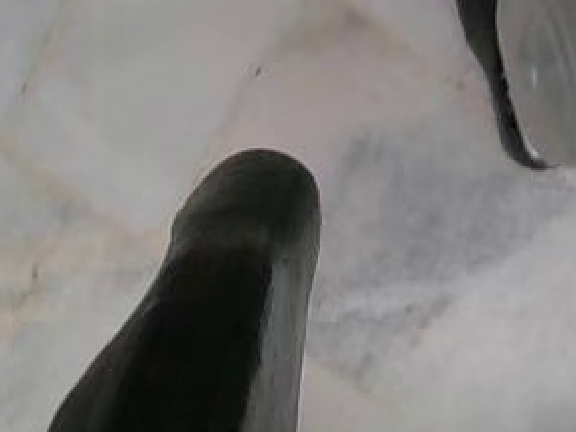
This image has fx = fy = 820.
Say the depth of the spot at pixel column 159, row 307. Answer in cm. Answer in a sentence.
The range from the camera to the spot at pixel column 159, row 307 is 7.5 centimeters.
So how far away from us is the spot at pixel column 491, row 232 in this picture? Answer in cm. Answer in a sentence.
The spot at pixel column 491, row 232 lies at roughly 60.7 centimeters from the camera.
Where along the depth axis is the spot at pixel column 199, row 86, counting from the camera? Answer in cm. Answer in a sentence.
The photo places the spot at pixel column 199, row 86 at a depth of 60.9 centimeters.
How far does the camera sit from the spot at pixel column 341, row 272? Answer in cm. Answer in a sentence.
In camera coordinates, the spot at pixel column 341, row 272 has a depth of 63.7 centimeters.
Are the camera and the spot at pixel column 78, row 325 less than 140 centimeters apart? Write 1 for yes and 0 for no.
1
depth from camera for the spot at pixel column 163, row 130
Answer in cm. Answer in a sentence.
The distance between the lens and the spot at pixel column 163, row 130 is 62.4 centimeters.
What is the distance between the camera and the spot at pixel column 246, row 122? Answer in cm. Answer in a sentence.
In this image, the depth of the spot at pixel column 246, row 122 is roughly 61.3 centimeters.
